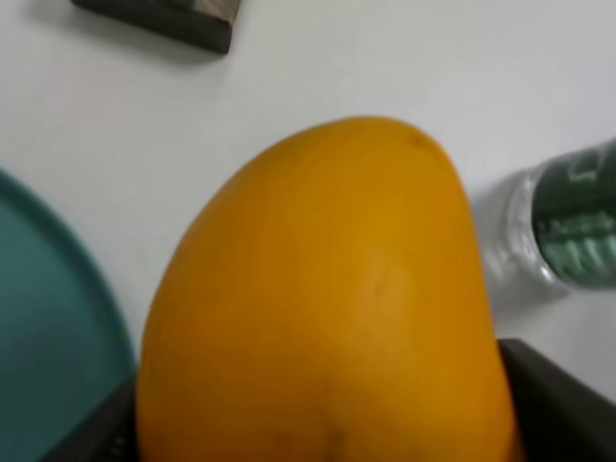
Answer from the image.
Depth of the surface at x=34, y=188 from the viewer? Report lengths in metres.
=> Looks like 0.24 m.
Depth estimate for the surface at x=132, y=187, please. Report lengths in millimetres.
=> Maybe 252 mm.
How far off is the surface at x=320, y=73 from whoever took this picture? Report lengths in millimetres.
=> Somewhere near 273 mm.
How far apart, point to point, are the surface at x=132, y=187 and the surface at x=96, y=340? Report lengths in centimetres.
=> Straight line: 7 cm.
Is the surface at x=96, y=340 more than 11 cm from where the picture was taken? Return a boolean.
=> true
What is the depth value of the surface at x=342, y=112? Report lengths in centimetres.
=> Estimated at 27 cm.
